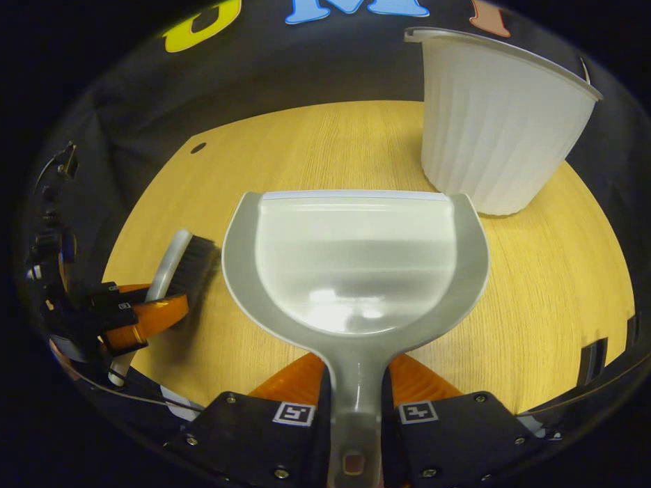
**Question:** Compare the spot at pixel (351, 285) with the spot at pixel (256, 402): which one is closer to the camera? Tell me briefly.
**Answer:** The spot at pixel (256, 402), I think.

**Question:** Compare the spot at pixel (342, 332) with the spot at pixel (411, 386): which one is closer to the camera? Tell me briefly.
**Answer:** The spot at pixel (411, 386), I think.

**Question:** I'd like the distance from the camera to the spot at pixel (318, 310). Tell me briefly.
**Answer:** Roughly 15.4 centimeters from the viewpoint.

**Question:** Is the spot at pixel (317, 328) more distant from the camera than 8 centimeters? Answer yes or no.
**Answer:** yes

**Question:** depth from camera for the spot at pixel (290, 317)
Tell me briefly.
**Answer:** The spot at pixel (290, 317) sits about 15.2 centimeters away.

